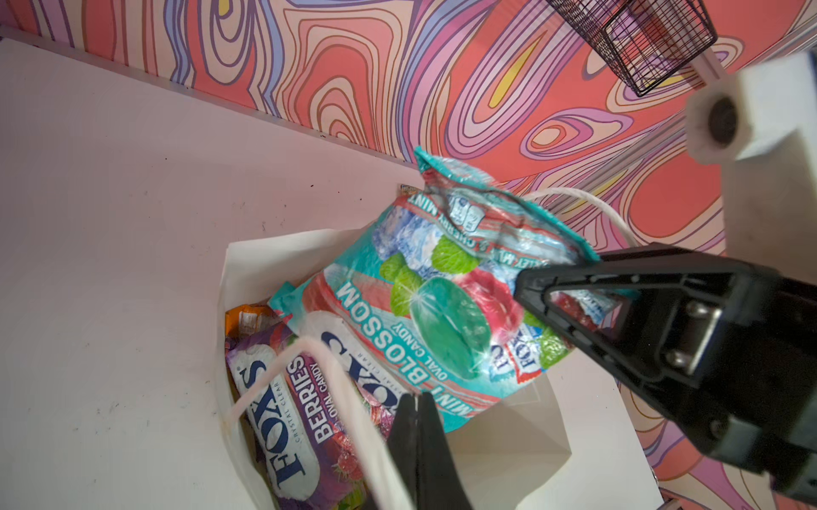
What's the range from the camera to the green snack located at <449, 319>? Report lengths in centimeters. Round it. Use a full sentence.
The picture puts the green snack located at <449, 319> at a depth of 15cm.
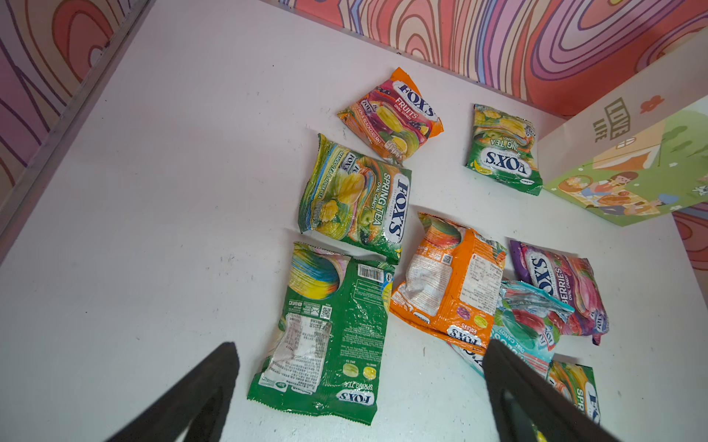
What's the range from the camera to the green snack packet located at <505, 135>? Report lengths in centimeters. Round it. Use a full sentence.
The picture puts the green snack packet located at <505, 135> at a depth of 44cm.
